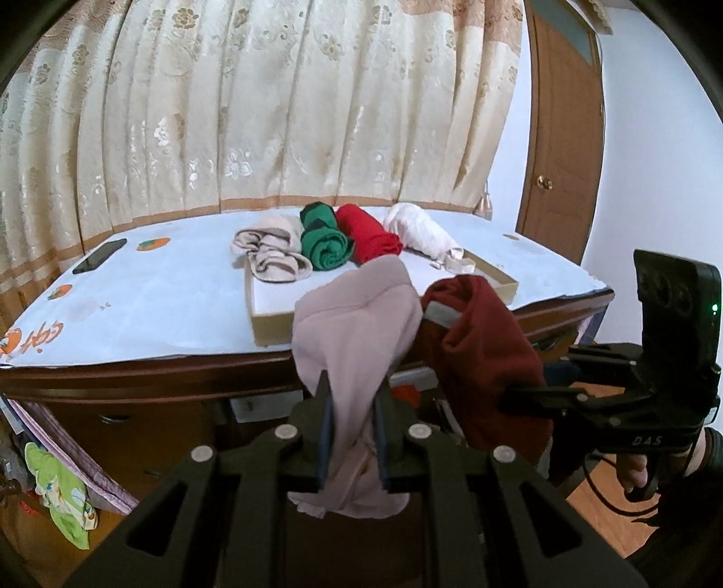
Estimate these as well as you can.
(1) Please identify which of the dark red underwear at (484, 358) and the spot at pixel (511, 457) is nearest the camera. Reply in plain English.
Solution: Depth-wise, of the dark red underwear at (484, 358) and the spot at pixel (511, 457), the nearer is the spot at pixel (511, 457).
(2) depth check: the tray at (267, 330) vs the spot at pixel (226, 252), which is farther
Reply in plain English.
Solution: In this photo, of the tray at (267, 330) and the spot at pixel (226, 252), the more distant one is the spot at pixel (226, 252).
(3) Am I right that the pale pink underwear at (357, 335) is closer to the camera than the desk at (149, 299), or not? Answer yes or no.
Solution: yes
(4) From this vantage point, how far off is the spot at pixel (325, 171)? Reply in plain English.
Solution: The camera depth at the spot at pixel (325, 171) is 68.3 centimetres.
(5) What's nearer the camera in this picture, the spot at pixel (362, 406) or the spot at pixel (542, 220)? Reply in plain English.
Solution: Of the spot at pixel (362, 406) and the spot at pixel (542, 220), the camera is closer to the spot at pixel (362, 406).
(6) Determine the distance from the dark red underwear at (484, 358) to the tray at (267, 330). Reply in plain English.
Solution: Measured in 3D, the distance from the dark red underwear at (484, 358) to the tray at (267, 330) is 16.0 centimetres.
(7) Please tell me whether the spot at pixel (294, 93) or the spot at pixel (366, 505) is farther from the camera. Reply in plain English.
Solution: Seen from the camera, of the spot at pixel (294, 93) and the spot at pixel (366, 505) the further one is the spot at pixel (294, 93).
